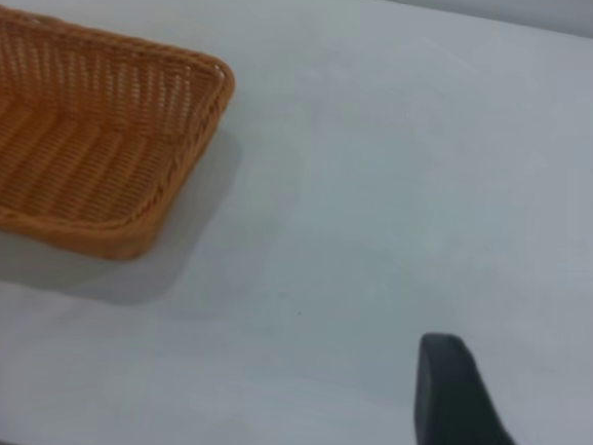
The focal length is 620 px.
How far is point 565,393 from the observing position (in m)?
0.460

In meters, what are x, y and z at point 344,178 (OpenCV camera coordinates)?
(0.043, -0.040, 0.565)

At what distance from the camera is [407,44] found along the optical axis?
677mm

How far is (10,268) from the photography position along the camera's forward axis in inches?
19.44

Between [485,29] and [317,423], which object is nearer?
[317,423]

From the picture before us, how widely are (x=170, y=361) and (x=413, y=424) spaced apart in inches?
7.06

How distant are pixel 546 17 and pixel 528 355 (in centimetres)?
41.9

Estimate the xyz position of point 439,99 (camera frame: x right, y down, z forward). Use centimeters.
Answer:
(14.3, -12.4, 63.0)

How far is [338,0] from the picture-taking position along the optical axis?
28.15 inches

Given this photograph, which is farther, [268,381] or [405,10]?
[405,10]

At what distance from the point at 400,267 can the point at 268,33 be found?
1.028 feet

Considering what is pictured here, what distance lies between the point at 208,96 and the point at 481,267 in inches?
10.35

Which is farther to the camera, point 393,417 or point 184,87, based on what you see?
point 184,87

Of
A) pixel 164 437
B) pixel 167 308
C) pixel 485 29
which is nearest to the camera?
pixel 164 437

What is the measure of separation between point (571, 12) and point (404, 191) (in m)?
0.324

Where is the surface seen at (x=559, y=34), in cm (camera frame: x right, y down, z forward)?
(29.0, -20.8, 69.9)

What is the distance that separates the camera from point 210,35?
669 millimetres

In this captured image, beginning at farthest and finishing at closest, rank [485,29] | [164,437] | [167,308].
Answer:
[485,29] > [167,308] > [164,437]

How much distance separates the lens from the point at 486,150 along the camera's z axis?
1.947 ft

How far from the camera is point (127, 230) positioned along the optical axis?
40.5cm

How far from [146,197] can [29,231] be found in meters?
0.083

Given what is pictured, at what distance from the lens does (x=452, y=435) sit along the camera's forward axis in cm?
8.9

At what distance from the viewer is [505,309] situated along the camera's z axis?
496mm
